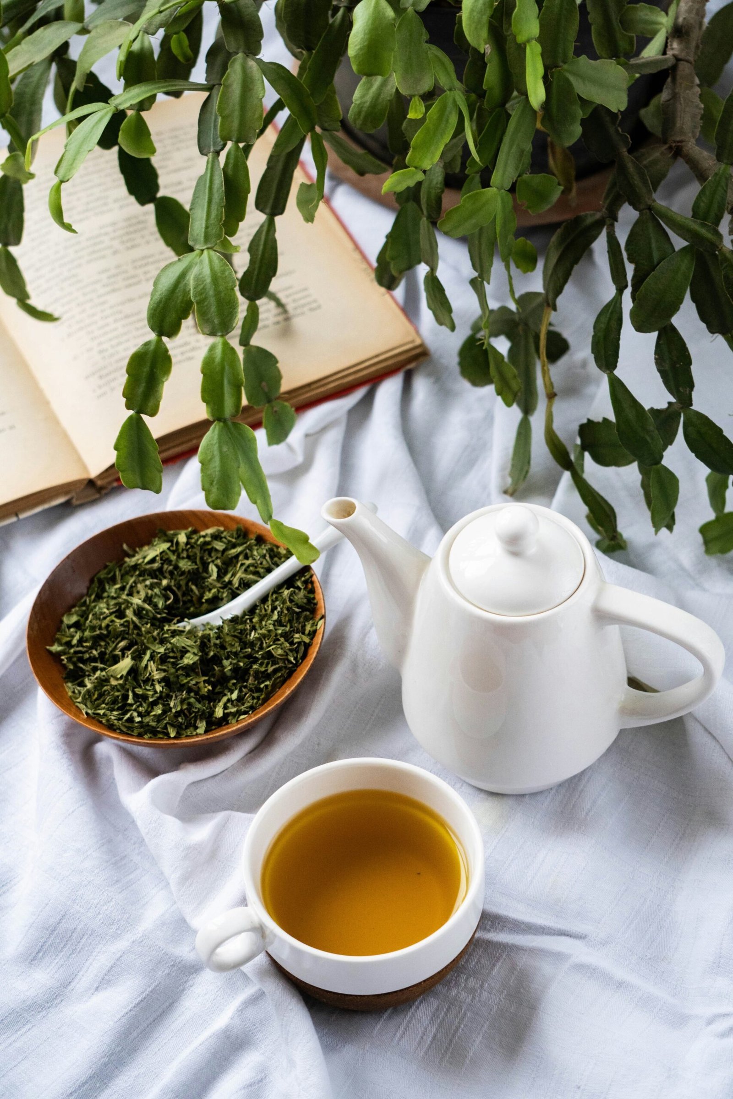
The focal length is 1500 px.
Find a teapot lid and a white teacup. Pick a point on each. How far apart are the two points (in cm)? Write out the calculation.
Teapot lid: at (516, 561), depth: about 64.5 cm
White teacup: at (325, 965), depth: about 62.4 cm
Gap in the image plane: about 18.7 cm
Depth gap = 64.5 - 62.4 = 2.1 cm
Straight-line distance = sqrt(gap in the image plane^2 + depth gap^2) = sqrt(18.7^2 + 2.1^2) = 18.8 cm
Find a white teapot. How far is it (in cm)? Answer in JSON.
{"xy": [516, 642], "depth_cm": 64.2}
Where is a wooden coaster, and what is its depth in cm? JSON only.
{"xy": [380, 997], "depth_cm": 64.1}
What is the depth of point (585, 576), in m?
0.649
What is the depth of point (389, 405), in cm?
95.1
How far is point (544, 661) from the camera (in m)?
0.649
